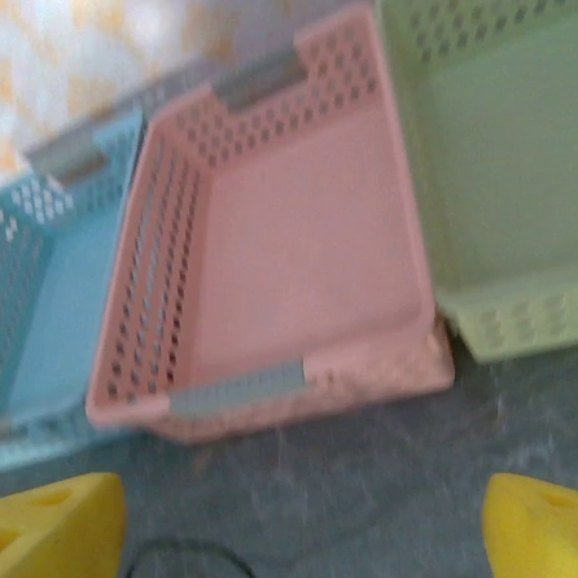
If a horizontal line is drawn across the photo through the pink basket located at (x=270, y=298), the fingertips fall below it.
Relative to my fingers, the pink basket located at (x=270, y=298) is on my left.
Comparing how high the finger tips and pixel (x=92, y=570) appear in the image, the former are higher.
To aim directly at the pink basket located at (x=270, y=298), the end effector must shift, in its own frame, down.
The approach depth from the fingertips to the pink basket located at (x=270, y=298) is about 28 cm.
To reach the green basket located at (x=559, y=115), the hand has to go right.
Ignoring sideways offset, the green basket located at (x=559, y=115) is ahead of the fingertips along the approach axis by 30 cm.
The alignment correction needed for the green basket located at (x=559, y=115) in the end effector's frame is 17 cm to the right and 4 cm up.
